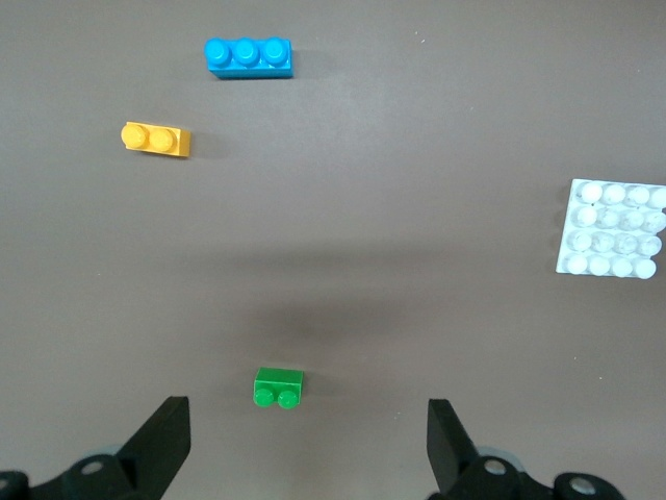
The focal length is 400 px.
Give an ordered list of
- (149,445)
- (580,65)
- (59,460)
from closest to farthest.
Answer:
(149,445) → (580,65) → (59,460)

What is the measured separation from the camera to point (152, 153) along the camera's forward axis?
50.6 centimetres

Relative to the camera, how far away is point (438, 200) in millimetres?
526

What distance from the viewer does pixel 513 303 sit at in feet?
1.833

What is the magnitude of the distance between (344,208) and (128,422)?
443 millimetres

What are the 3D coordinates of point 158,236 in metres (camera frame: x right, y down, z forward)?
(-0.234, -0.023, 0.528)

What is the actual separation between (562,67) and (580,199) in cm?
16.7

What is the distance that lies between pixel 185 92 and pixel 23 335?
0.403 metres

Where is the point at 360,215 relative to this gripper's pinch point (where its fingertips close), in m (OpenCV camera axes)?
(0.042, -0.114, 0.364)

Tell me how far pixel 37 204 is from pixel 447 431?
0.586 m

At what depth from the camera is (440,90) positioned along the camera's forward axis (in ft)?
1.630

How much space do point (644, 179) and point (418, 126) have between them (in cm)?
31.1

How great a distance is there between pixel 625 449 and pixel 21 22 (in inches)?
39.44

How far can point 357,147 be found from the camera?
510mm

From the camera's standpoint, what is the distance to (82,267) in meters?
0.535

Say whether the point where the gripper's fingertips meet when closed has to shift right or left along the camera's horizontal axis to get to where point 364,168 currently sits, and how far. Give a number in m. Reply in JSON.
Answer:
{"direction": "right", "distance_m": 0.047}

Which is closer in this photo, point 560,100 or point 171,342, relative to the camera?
point 560,100

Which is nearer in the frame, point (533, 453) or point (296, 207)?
point (296, 207)

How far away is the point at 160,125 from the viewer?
499 millimetres

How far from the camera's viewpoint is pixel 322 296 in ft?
1.806

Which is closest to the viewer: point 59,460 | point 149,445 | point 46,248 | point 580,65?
point 149,445

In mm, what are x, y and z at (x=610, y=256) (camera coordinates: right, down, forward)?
(369, 3, 538)

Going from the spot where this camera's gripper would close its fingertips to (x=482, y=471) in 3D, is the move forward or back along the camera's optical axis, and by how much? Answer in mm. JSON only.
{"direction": "back", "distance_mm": 57}

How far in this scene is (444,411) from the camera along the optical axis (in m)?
0.147

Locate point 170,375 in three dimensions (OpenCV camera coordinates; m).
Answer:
(-0.237, 0.172, 0.571)

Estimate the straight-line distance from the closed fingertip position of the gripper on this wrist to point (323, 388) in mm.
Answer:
435

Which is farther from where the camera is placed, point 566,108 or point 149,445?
point 566,108
